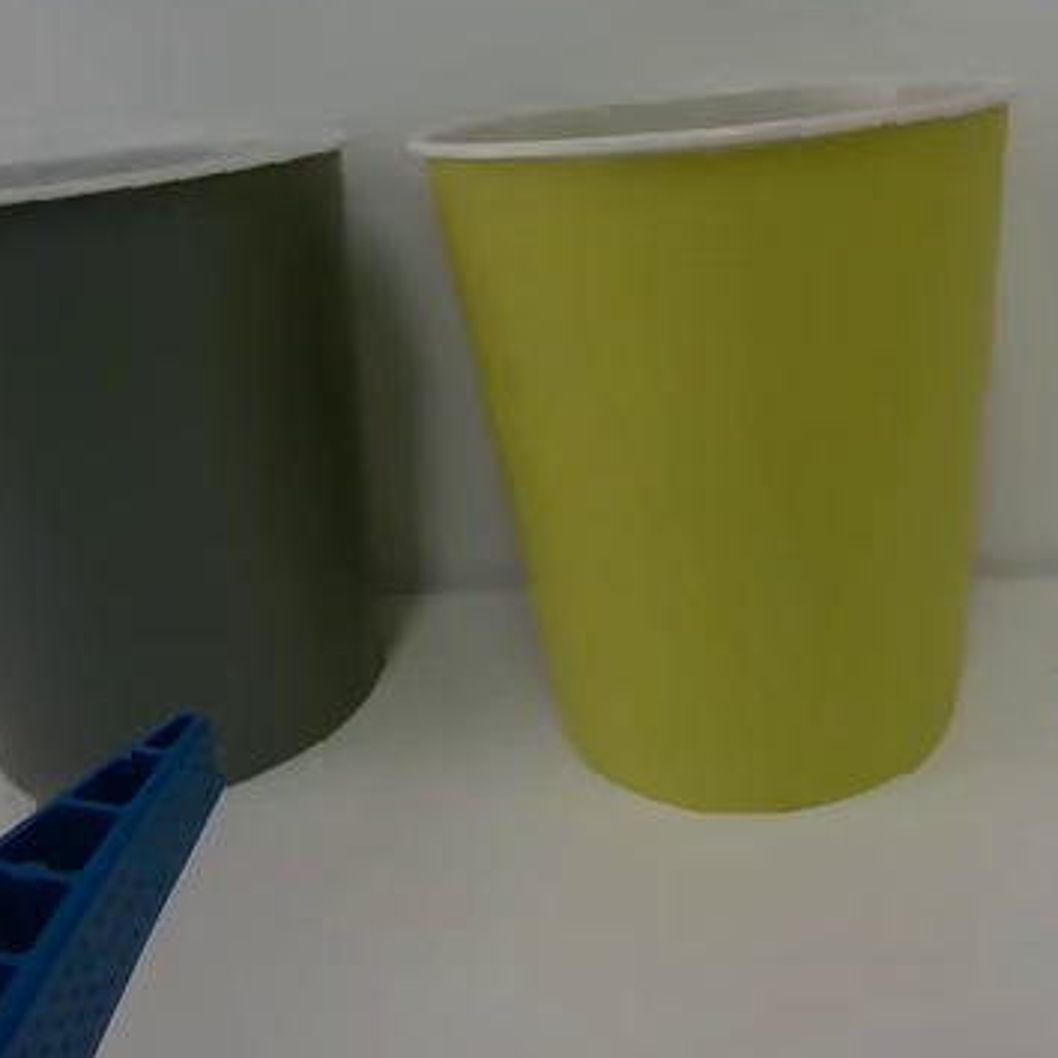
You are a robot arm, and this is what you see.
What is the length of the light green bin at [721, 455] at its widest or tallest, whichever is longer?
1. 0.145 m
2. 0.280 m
2
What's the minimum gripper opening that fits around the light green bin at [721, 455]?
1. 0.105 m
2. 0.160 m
2
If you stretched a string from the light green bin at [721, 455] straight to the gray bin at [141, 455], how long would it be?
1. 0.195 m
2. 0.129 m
1
